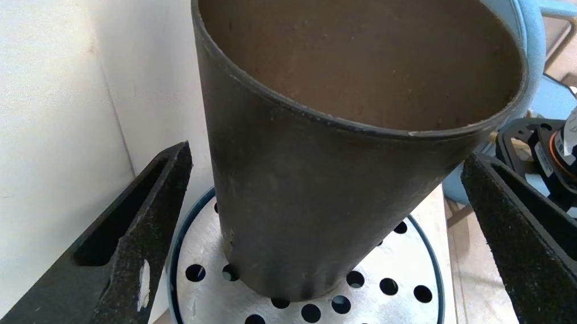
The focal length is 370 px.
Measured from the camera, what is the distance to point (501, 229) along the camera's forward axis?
0.319 feet

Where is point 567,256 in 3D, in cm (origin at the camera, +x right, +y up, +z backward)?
(5.9, -2.0, -7.7)

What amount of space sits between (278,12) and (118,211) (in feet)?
0.257

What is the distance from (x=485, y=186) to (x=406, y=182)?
3.9 centimetres

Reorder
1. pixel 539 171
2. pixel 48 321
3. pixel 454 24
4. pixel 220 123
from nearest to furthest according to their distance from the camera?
pixel 48 321 < pixel 220 123 < pixel 454 24 < pixel 539 171

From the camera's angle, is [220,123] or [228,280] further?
[228,280]

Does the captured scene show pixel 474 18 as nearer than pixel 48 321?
No

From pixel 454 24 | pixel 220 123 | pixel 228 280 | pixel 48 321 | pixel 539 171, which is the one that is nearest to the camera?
pixel 48 321

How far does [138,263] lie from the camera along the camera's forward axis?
8.6 centimetres

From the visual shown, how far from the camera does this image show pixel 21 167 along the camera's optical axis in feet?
0.287

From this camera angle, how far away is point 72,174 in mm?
100

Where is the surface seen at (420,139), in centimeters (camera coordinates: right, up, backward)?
(2.5, 0.4, -6.9)

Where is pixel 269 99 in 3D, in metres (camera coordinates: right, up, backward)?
(-0.004, 0.012, -0.071)

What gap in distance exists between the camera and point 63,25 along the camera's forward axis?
3.06 inches

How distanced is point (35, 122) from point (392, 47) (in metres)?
0.110

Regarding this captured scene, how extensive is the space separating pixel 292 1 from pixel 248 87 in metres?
0.063

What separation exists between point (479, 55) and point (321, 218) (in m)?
0.065

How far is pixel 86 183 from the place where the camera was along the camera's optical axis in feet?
0.348

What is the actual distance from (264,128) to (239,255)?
0.076 metres

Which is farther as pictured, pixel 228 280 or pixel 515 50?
pixel 228 280

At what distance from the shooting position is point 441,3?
0.374 ft

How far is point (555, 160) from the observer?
34.3cm

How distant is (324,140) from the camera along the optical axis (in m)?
0.072
